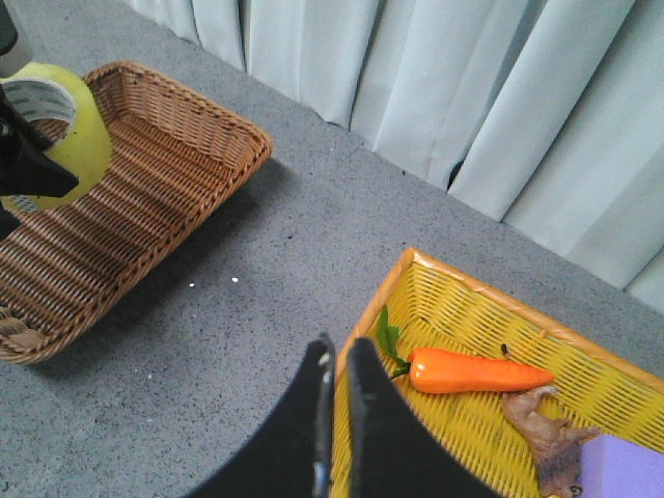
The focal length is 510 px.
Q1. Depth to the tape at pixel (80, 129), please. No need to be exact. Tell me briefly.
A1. 38 centimetres or so.

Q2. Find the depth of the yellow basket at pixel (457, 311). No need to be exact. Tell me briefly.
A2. 51 centimetres.

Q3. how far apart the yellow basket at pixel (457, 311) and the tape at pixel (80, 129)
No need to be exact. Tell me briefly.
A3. Just about 37 centimetres.

